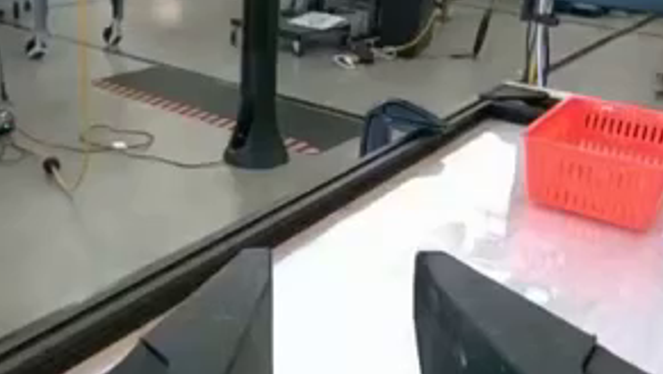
Operator: Find the distance between pixel (242,210) and pixel (105,240). Use meters.
Robot: ~0.50 m
Operator: Of the two, pixel (420,80) and pixel (194,142), which is closest to the camera?
Robot: Pixel (194,142)
Operator: Tell which is farther away: pixel (67,281) or pixel (290,90).
Robot: Pixel (290,90)
Operator: From the camera, how far is pixel (636,94) in meters?
Robot: ~3.85 m
Operator: Does the gap between the lens and pixel (105,240) exceed 4.3 m?
Robot: No
Operator: Given 1 m, is pixel (242,210) nearer the camera than that?
Robot: No
